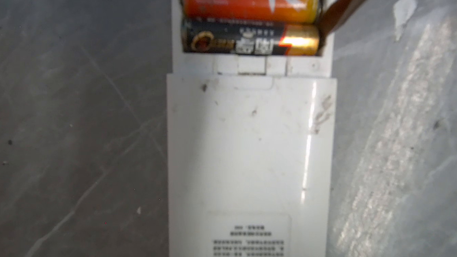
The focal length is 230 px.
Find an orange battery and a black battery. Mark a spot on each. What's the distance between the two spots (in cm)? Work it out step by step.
Orange battery: pixel (287, 2), depth ≈ 7.1 cm
Black battery: pixel (258, 38), depth ≈ 7.1 cm
Difference across the image ≈ 1.4 cm
Depth difference = 7.1 - 7.1 = 0.0 cm
Straight-line distance = √(difference across the image² + depth difference²) = √(1.4² + 0.0²) = 1.4 cm
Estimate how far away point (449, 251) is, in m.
0.089
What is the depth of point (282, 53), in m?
0.072
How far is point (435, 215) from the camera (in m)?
0.088
